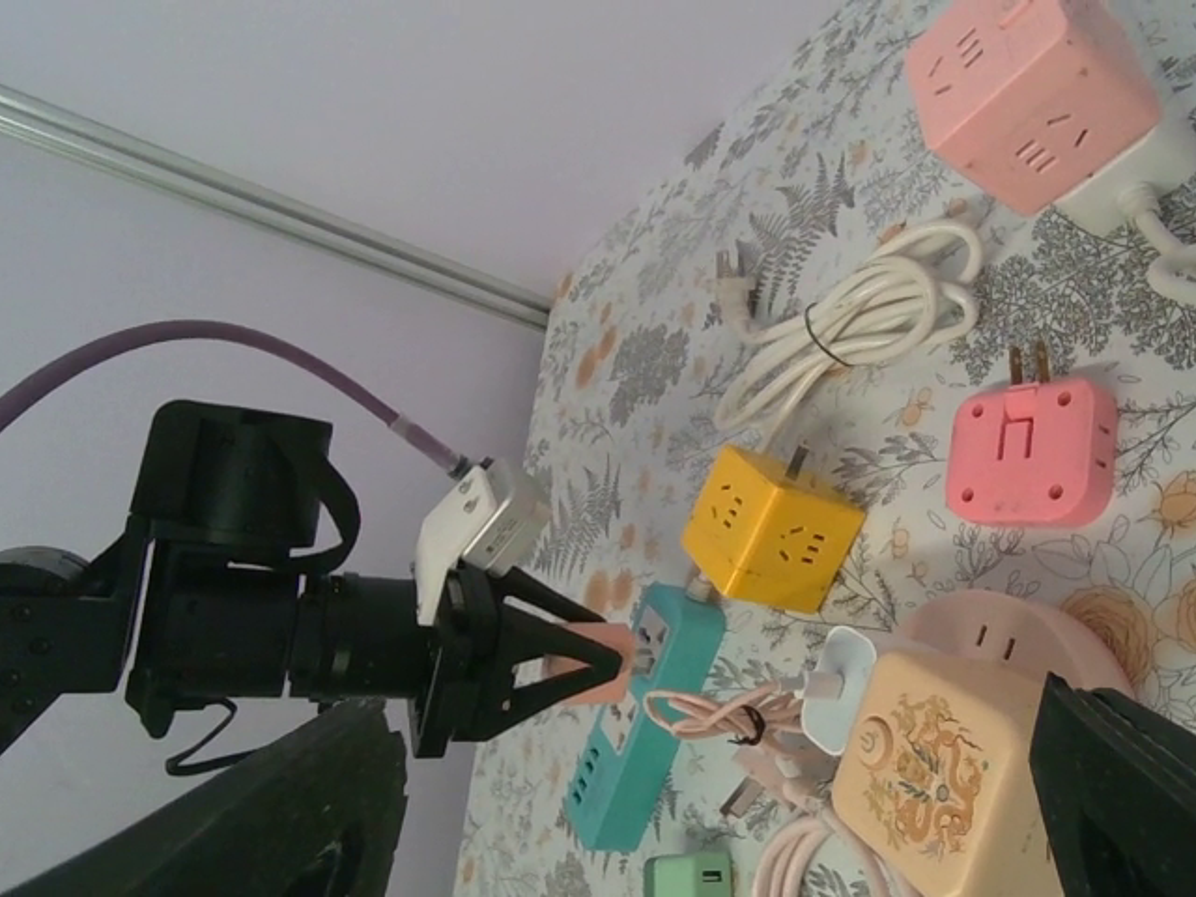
If the plug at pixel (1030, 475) were turned to face the yellow cube adapter, would it be facing to the left or right in the photo?
Answer: Left.
Seen from behind a backlit sign showing this photo, does the yellow cube adapter appear to the right or left of the plug?
Answer: Right.
